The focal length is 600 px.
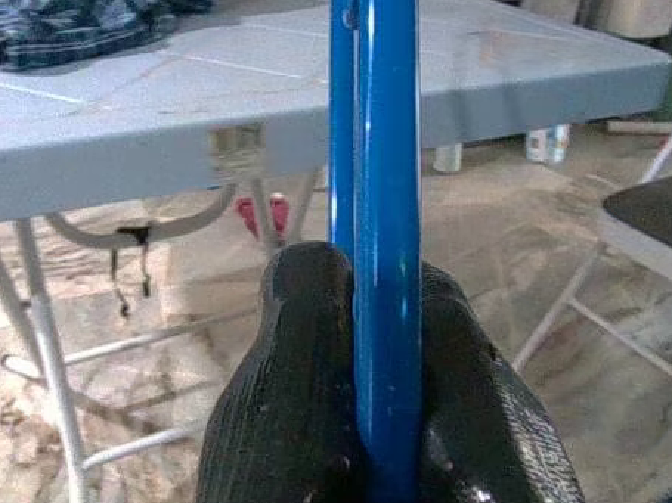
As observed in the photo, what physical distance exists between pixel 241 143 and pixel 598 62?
0.297 meters

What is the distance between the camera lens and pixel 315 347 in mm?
68

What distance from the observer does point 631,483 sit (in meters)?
0.980

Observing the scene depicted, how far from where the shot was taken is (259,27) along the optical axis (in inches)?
19.84

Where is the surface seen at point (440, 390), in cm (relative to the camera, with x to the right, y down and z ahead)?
(1.1, 1.5, 6.5)

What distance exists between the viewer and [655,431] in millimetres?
1063

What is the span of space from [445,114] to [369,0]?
35.0cm

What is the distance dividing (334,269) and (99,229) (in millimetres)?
875

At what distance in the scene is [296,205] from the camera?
35.28 inches

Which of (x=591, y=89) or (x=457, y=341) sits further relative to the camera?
(x=591, y=89)

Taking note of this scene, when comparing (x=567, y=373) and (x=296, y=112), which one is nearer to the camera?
(x=296, y=112)

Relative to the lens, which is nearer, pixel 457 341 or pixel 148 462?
pixel 457 341

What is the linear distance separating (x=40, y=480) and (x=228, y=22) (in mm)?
802

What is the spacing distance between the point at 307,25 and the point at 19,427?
0.878 metres

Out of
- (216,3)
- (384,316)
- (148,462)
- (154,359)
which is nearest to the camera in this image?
(384,316)

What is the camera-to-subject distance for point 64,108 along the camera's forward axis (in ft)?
1.090

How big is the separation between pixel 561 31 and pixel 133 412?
90.4 centimetres

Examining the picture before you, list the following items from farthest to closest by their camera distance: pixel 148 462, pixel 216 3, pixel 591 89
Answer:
pixel 148 462, pixel 216 3, pixel 591 89

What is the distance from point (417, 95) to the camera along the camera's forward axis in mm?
69

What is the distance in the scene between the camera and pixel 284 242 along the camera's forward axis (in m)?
0.899

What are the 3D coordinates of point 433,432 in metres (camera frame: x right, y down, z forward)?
(0.010, 0.019, 0.062)

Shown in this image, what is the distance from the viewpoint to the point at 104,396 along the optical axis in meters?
1.079

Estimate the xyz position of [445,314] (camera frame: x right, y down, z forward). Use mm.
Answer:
(14, 8, 75)
